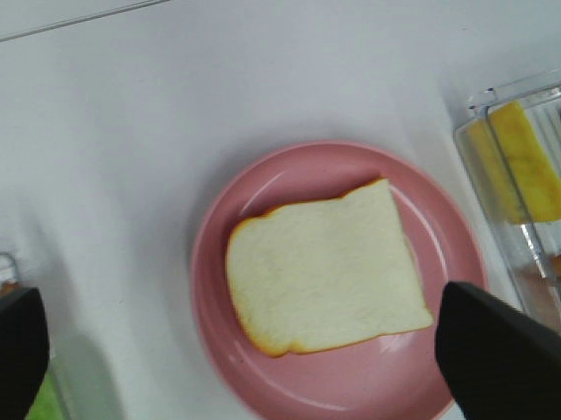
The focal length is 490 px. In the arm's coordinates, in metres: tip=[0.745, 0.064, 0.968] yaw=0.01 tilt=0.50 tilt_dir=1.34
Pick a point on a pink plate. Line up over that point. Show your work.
Pink plate: pixel (373, 391)
Spot straight below the gripper: (194, 275)
Gap right in the image ≈ 0.129 m
Gap up in the image ≈ -0.080 m
Image right, in the arm's axes = (cos(yaw), sin(yaw)) = (cos(0.01), sin(0.01)) = (1.000, 0.010)
Image up, in the arm's axes = (-sin(yaw), cos(yaw)) = (-0.010, 1.000)
Move = gap right * image right + gap up * image up = 0.129 * (1.000, 0.010) + (-0.080) * (-0.010, 1.000) = (0.130, -0.079) m
Target = tip + move = (0.745, 0.064) + (0.130, -0.079) = (0.875, -0.015) m
Distance to move = sqrt(0.130^2 + (-0.079)^2) = 0.152 m
Lined up to begin with (within 0.02 m)? 0.152 >= 0.02, so no
